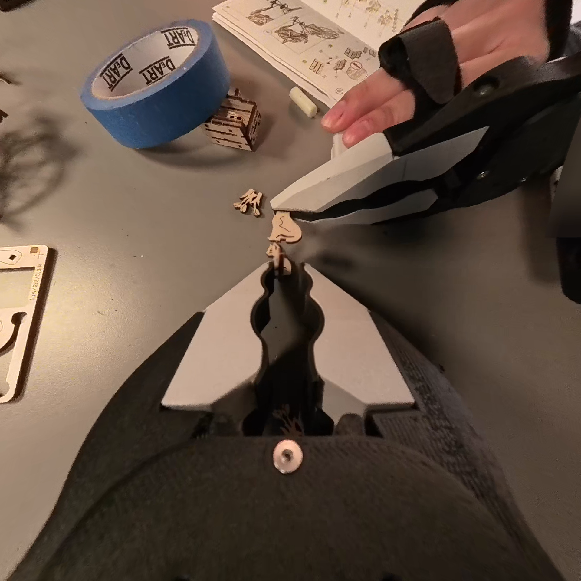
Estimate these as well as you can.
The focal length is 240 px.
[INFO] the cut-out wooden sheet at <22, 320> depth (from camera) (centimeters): 14
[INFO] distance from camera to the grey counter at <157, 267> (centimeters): 16
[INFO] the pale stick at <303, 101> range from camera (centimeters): 20
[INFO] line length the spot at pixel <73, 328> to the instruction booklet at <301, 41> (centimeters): 29
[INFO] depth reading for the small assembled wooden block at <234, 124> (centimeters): 16
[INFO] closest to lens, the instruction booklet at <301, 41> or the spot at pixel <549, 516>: spot at pixel <549, 516>
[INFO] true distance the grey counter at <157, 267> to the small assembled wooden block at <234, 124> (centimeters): 11
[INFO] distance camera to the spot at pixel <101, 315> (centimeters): 14
